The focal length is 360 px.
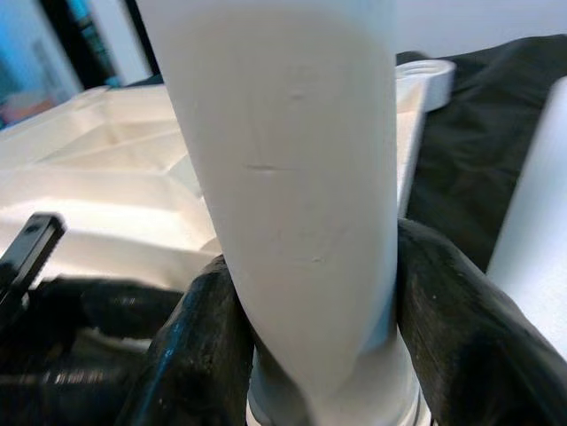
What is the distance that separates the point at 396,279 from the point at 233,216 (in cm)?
3.5

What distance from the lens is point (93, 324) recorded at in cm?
13.5

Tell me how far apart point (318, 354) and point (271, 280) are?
0.065 ft

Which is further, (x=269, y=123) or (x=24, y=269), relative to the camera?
(x=24, y=269)

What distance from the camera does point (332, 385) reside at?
0.075m

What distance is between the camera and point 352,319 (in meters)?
0.067

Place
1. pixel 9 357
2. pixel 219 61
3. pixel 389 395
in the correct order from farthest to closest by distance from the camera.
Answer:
pixel 9 357 > pixel 389 395 > pixel 219 61

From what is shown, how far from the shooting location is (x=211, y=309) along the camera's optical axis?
64mm

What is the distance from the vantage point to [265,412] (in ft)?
0.281

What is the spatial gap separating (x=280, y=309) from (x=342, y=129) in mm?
34

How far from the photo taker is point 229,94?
5.4 centimetres

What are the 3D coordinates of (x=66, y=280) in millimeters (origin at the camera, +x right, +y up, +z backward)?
(-85, -28, -138)

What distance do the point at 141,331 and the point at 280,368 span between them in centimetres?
8.2

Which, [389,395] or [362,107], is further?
[389,395]

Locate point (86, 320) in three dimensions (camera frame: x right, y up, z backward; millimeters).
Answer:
(-75, -42, -135)

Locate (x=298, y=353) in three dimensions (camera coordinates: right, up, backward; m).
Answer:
(0.003, -0.029, -0.071)

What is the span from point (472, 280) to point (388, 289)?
0.015 meters

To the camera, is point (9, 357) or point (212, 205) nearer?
point (212, 205)

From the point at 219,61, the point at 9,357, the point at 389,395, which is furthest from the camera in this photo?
the point at 9,357

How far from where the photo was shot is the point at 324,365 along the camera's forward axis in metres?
0.072

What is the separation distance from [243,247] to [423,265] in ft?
0.109

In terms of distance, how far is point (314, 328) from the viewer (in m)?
0.067

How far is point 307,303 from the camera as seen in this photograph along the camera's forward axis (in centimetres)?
6.4
